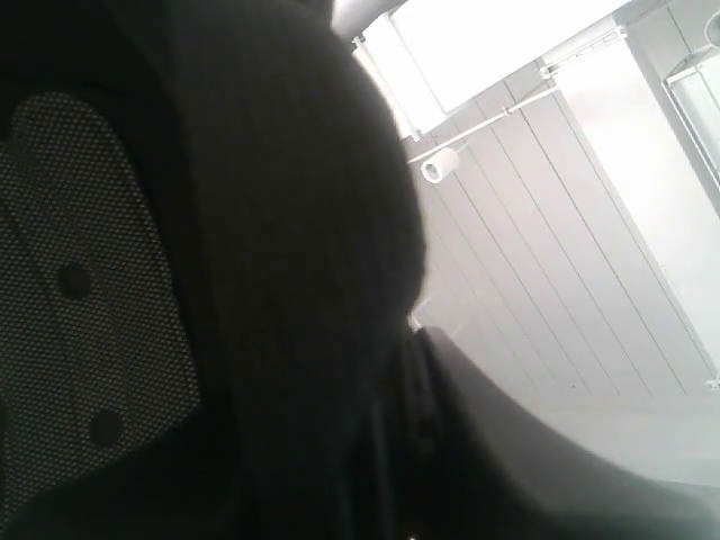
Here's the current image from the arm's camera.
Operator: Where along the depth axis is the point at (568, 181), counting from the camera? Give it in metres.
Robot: 4.57 m
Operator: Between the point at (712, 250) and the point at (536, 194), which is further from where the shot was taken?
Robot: the point at (536, 194)
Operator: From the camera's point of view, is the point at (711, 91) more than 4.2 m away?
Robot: no
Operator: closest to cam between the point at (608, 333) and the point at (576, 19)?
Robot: the point at (576, 19)
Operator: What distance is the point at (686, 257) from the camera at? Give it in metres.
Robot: 2.76 m
